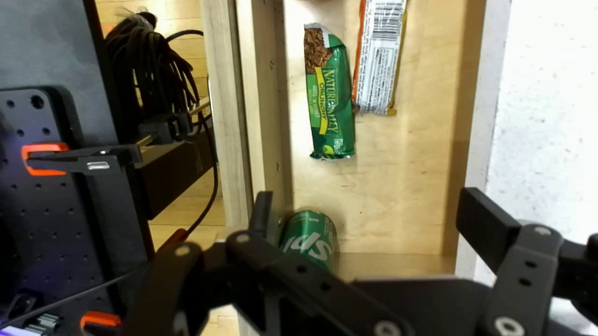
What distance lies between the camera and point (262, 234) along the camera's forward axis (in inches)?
4.55

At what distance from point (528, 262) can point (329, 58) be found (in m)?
0.254

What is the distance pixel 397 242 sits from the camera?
15.78 inches

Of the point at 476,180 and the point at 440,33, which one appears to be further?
the point at 440,33

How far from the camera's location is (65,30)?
0.917 feet

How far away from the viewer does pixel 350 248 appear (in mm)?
410

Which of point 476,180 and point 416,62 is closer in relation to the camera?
point 476,180

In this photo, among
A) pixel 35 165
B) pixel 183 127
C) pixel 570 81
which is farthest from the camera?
pixel 183 127

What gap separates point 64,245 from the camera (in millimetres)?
336

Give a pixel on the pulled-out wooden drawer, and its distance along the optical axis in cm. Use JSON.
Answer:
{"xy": [397, 186], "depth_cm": 37.9}

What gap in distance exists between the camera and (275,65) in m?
0.343

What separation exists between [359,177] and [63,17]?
0.307 metres

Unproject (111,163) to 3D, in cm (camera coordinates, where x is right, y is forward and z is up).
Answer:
(-14.7, 26.4, 0.1)

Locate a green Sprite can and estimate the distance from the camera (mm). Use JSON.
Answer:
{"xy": [310, 238], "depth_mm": 338}

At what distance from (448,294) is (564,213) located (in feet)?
0.570

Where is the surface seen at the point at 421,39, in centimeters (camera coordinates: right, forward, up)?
(11.4, 32.8, 12.0)

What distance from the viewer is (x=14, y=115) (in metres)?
0.295

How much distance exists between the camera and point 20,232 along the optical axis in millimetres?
336

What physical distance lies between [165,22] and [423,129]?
960 mm

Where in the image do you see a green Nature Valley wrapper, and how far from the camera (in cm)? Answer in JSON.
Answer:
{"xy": [329, 98], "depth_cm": 32.3}
